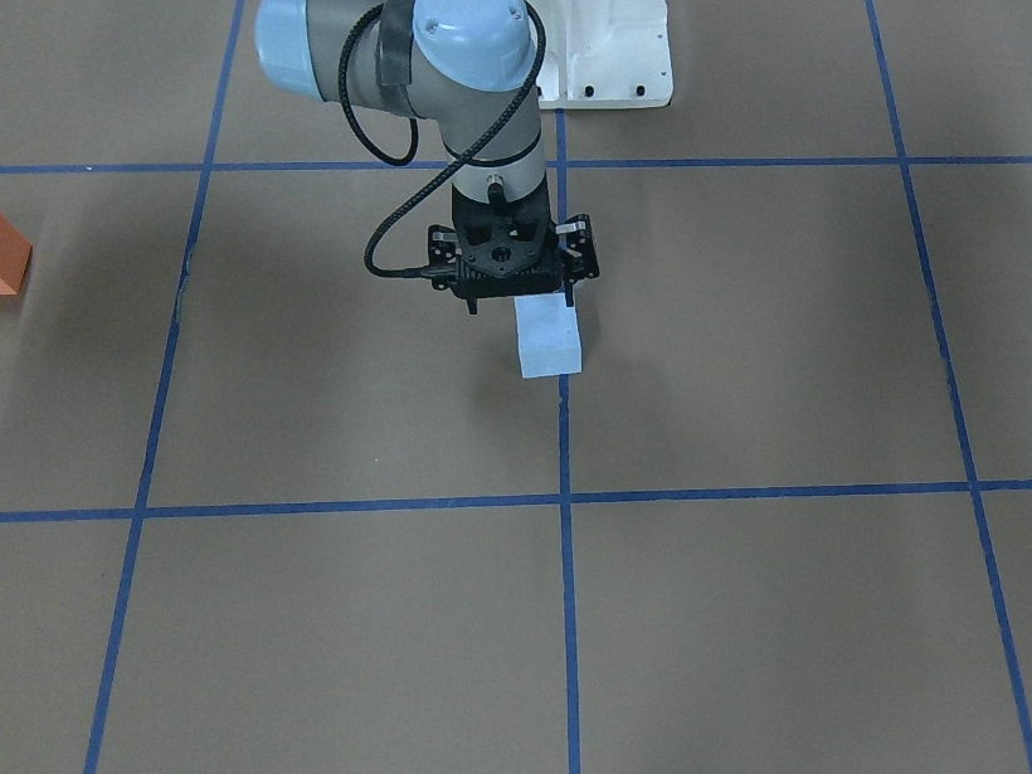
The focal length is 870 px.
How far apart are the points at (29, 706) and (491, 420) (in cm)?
45.8
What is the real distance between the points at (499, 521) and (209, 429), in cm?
29.8
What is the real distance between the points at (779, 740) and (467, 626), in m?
0.29
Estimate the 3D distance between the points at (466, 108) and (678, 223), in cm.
41.2
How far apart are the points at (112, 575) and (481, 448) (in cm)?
34.6
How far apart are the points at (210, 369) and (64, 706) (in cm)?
32.6
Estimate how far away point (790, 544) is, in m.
0.83
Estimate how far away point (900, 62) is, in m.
1.08
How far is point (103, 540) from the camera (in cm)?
79.9
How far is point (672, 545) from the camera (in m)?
0.82
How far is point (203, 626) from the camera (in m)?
0.77
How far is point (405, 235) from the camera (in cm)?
94.5
